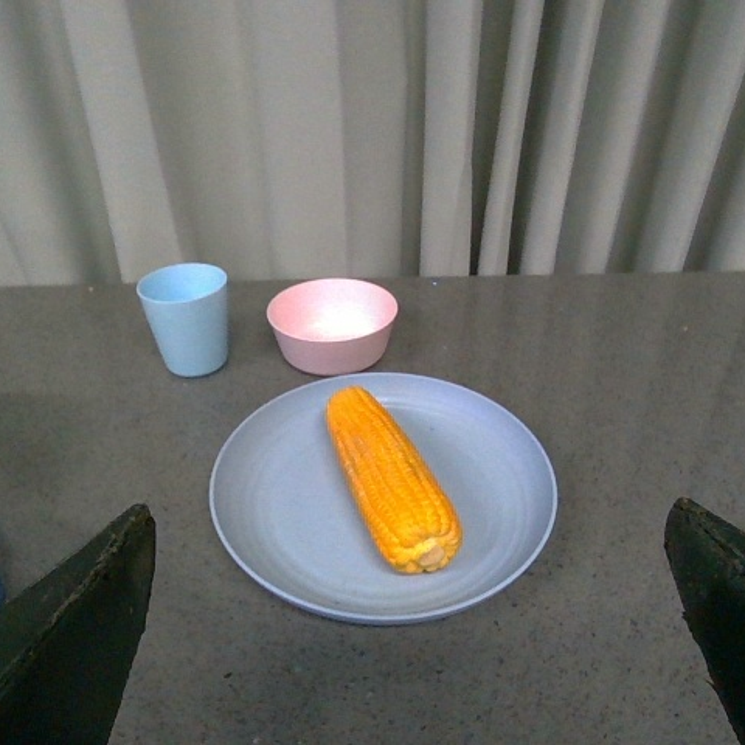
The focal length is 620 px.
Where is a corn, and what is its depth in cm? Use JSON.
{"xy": [410, 519], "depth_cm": 34.7}
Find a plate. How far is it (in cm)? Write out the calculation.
Position in the image: (286, 519)
Opposite edges: (210, 498), (556, 498)
Size in pixels = 556 − 210 = 346 px
Real size ≈ 21.6 cm
Depth = focal length × real size ÷ size in pixels = 620 × 21.6 ÷ 346 = 38.7 cm
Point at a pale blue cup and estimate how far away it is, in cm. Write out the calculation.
Position in the image: (176, 286)
Opposite edges: (180, 264), (185, 376)
Size in pixels = √((185 − 180)² + (376 − 264)²) = 112 px
Real size ≈ 10.2 cm
Depth = focal length × real size ÷ size in pixels = 620 × 10.2 ÷ 112 = 56.5 cm
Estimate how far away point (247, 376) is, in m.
0.55
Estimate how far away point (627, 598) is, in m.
0.35
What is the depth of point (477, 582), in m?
0.35
